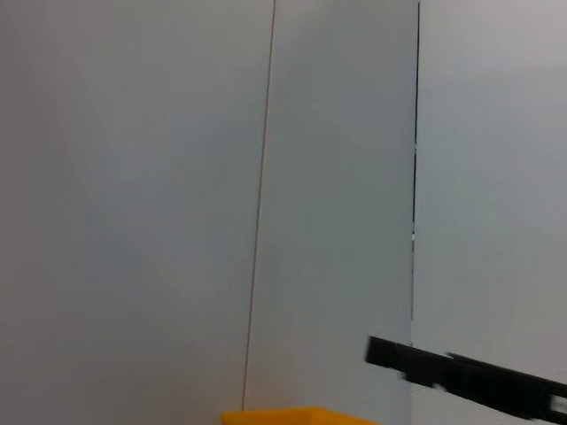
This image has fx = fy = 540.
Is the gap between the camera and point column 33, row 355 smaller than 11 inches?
no

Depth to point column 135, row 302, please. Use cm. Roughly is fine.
53 centimeters

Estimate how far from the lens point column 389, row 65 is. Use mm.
946 millimeters

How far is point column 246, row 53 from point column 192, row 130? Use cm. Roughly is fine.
14 centimeters

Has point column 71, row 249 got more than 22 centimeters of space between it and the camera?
yes

